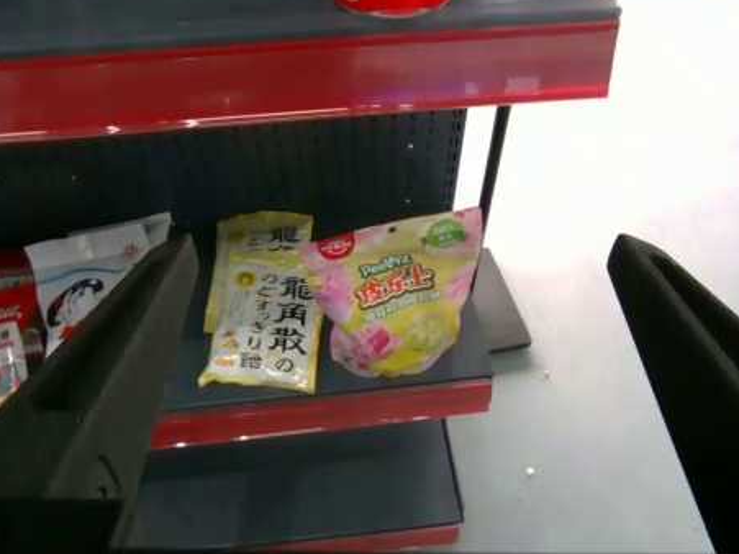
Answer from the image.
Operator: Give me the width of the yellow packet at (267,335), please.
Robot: approx. 12.0 cm
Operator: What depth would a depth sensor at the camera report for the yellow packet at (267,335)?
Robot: approx. 63.7 cm
